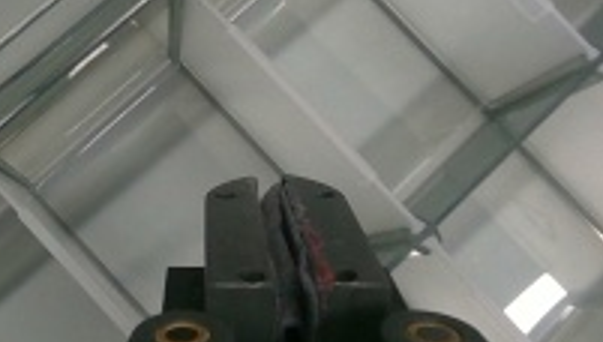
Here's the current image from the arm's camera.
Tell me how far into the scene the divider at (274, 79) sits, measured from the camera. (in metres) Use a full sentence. In this image, the depth of the divider at (274, 79) is roughly 0.118 m.
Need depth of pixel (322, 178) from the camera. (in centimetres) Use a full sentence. The range from the camera to pixel (322, 178) is 13.6 cm.
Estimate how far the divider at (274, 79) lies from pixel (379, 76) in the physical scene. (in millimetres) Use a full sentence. Taking depth into account, pixel (379, 76) and the divider at (274, 79) are 54 mm apart.
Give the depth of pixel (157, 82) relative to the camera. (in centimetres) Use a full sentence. The z-distance from the camera to pixel (157, 82) is 15.3 cm.
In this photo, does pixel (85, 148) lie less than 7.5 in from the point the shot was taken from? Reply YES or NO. YES
